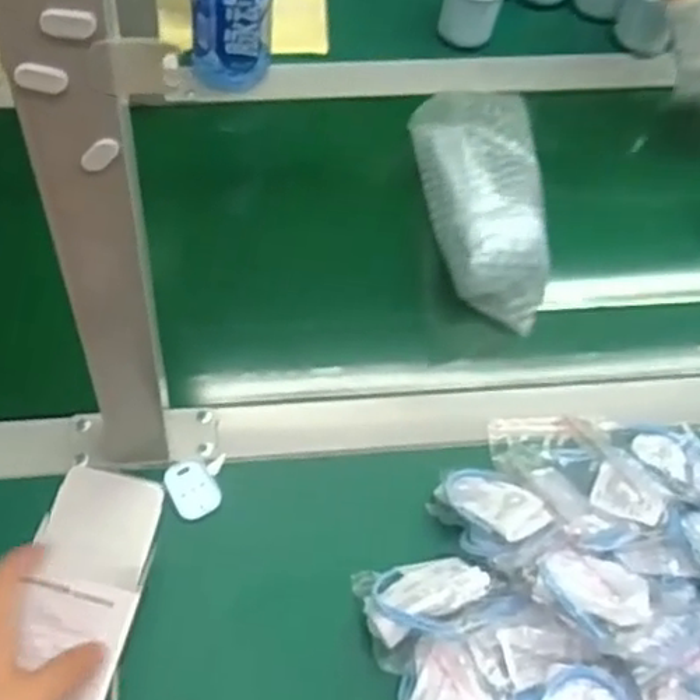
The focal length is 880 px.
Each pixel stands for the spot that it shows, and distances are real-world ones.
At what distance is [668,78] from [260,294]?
18.78 inches

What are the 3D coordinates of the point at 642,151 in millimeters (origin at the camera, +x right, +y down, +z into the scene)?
(301, -206, 925)

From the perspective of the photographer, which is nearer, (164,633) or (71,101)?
(71,101)

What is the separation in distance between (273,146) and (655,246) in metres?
0.41

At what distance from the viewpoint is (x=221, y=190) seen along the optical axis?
93.6 centimetres

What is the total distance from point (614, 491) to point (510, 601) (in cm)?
10.5

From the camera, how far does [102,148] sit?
333 mm

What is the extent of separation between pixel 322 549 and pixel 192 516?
89 millimetres

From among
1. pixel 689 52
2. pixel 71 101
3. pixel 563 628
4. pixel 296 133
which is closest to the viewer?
pixel 71 101

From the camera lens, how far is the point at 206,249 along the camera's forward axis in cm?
97.2

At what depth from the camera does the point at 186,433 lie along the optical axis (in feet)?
2.04

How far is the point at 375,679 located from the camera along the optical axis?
21.86 inches

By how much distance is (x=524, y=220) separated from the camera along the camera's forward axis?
2.185ft

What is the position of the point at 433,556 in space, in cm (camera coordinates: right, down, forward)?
(5.4, 13.4, 59.5)

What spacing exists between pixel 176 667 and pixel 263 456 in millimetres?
146

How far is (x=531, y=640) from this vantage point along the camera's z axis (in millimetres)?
544

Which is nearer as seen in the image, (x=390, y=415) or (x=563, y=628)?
(x=563, y=628)

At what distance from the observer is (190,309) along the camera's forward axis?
1000mm

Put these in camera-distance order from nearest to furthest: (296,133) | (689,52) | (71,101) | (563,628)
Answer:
1. (71,101)
2. (563,628)
3. (689,52)
4. (296,133)

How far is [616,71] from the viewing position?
31.63 inches

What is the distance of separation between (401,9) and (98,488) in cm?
55.8

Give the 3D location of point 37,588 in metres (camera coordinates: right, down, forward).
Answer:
(-0.172, 0.130, 0.483)

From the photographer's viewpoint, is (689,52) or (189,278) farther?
(189,278)
